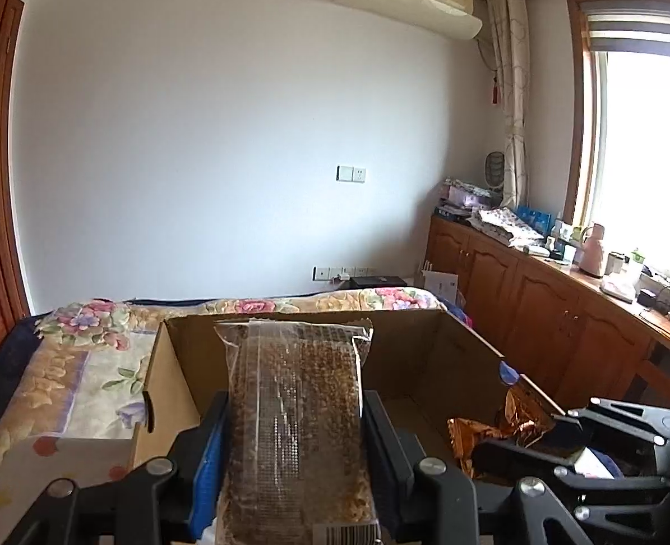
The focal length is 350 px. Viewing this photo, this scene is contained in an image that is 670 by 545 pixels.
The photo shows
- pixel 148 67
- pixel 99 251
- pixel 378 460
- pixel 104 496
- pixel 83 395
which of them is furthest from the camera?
pixel 99 251

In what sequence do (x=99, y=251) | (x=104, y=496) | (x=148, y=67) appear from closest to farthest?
(x=104, y=496)
(x=148, y=67)
(x=99, y=251)

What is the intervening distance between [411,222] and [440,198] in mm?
264

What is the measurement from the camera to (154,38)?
1285 mm

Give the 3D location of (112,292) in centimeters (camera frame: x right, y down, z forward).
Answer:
(-126.9, 8.5, 168.4)

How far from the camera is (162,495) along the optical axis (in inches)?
2.37

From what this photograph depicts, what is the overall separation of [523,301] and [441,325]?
53.07 inches

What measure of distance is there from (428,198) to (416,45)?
0.998 metres

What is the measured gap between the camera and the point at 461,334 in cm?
35.6

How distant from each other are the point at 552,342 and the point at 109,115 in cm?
238.9

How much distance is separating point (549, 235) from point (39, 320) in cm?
225.3

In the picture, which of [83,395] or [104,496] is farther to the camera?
[83,395]

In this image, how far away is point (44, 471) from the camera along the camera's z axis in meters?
0.200

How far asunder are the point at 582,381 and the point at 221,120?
2074mm

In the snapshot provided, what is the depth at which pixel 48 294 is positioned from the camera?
60.02 inches

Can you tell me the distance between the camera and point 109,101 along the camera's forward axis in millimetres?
1328

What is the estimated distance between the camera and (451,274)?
78.58 inches

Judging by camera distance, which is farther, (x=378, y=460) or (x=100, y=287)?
(x=100, y=287)

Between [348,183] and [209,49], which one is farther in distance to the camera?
[348,183]

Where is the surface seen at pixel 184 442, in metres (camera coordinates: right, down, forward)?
(-0.042, 0.047, 0.081)

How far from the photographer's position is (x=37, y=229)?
138.8 centimetres

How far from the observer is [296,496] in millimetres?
83

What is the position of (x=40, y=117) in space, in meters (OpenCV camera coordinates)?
(-1.505, -0.897, 1.184)
